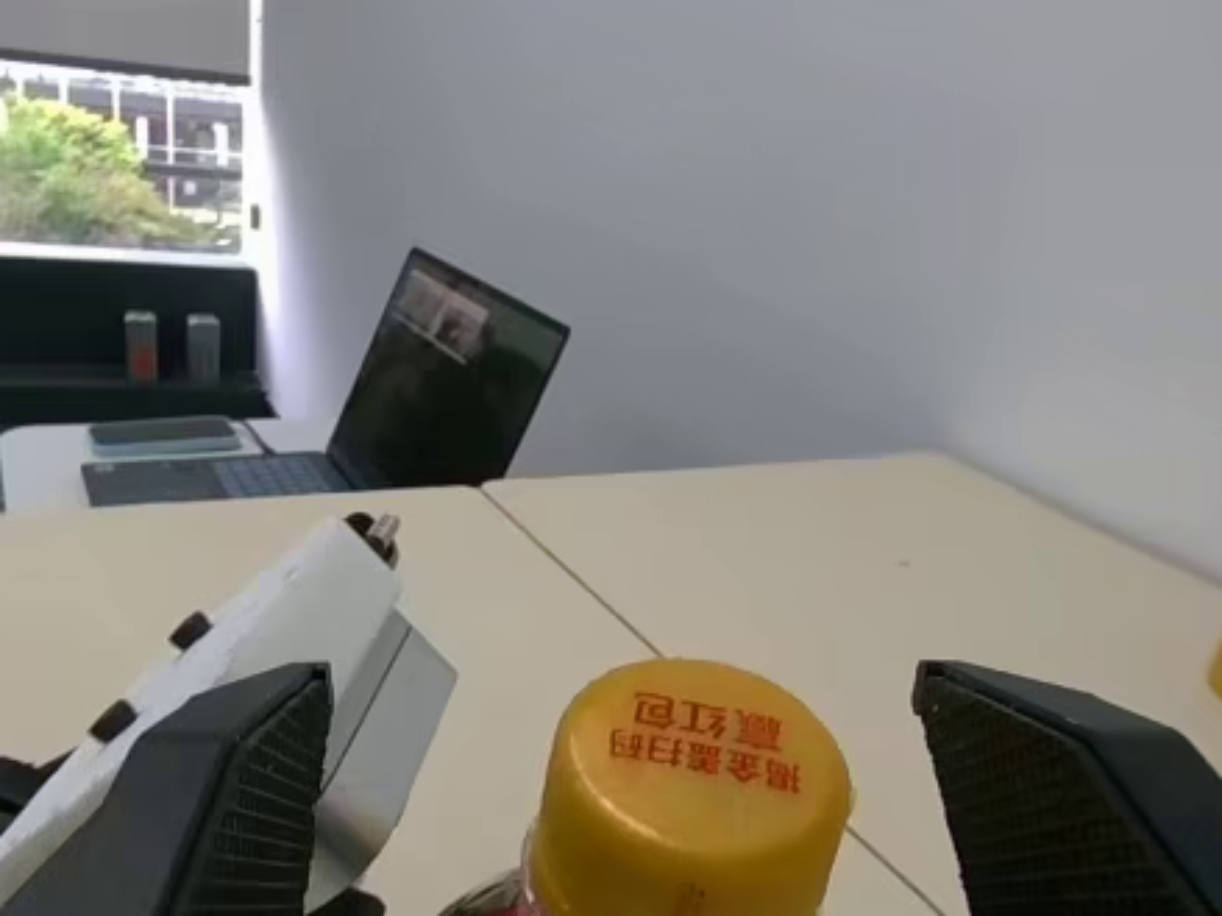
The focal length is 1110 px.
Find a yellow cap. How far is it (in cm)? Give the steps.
Position in the image: (702, 819)
Opposite edges: (544, 789), (829, 875)
Size in pixels = sqrt((829 - 544)**2 + (875 - 789)**2) = 298 px
Real size ~ 2.4 cm
Distance = focal length * real size / size in pixels = 1110 * 2.4 / 298 = 8.9 cm
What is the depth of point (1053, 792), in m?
0.080
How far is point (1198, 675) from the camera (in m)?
0.527
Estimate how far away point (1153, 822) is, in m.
0.070
